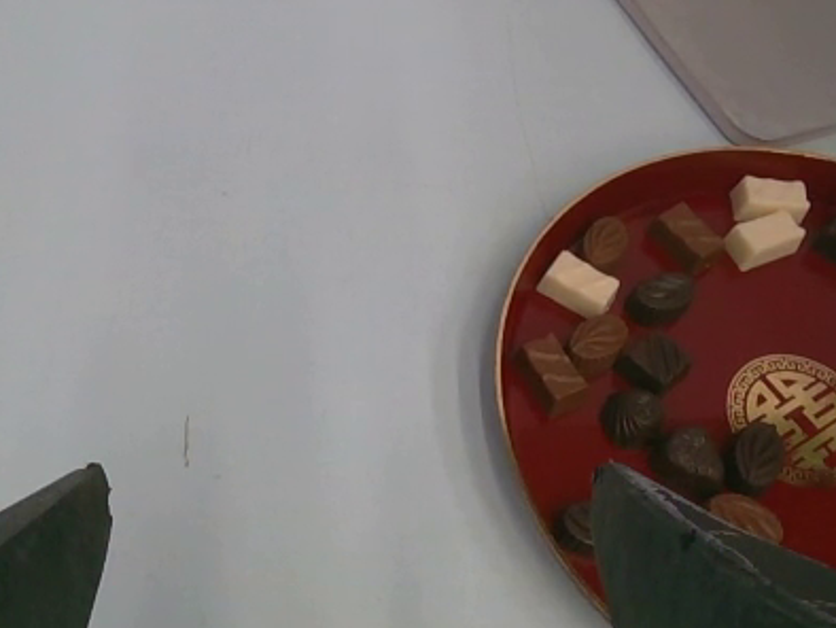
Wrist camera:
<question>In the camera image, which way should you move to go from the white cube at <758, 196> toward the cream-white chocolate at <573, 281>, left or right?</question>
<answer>left</answer>
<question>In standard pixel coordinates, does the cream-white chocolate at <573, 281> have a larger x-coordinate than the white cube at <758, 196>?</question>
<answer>no</answer>
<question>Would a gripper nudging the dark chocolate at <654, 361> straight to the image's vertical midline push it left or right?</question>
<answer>left</answer>
